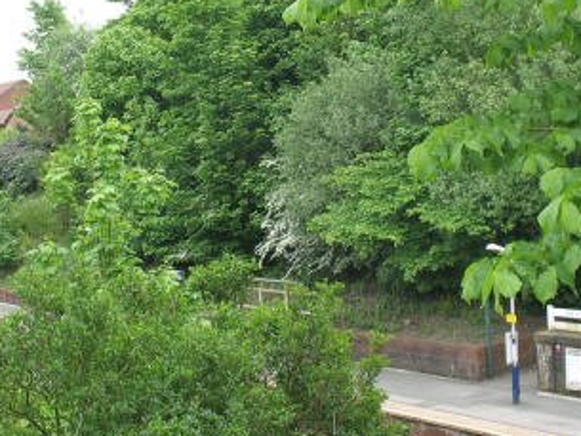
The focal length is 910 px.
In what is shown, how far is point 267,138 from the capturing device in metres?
29.4

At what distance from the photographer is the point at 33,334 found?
756 cm

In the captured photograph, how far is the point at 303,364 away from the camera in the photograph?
28.4 ft

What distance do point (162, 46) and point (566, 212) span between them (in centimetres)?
3103

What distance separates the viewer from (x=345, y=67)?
79.7ft

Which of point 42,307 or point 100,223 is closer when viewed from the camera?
point 42,307

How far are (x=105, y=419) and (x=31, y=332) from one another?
1.00 meters

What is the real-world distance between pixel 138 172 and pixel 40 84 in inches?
1345

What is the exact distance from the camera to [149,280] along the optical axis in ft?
29.0

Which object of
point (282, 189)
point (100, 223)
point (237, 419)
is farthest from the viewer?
point (282, 189)

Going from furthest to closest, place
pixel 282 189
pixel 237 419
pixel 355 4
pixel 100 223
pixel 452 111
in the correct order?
pixel 282 189
pixel 452 111
pixel 100 223
pixel 237 419
pixel 355 4

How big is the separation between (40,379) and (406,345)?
1696 centimetres

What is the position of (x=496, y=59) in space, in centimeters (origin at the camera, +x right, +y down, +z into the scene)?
(93, -72, 412)

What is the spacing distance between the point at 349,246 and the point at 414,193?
4.46 m

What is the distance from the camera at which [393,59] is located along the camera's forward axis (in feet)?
79.7

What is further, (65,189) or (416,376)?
(416,376)

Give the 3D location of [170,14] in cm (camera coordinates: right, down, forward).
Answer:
(-408, -693, 3032)

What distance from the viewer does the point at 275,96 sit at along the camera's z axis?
29.7m

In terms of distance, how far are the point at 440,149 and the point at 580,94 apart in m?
0.76

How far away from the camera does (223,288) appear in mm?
10043

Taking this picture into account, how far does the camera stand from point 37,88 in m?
48.1

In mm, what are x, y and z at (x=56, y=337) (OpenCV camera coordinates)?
(-1928, 984, 7450)

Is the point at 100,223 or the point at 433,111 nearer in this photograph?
the point at 100,223
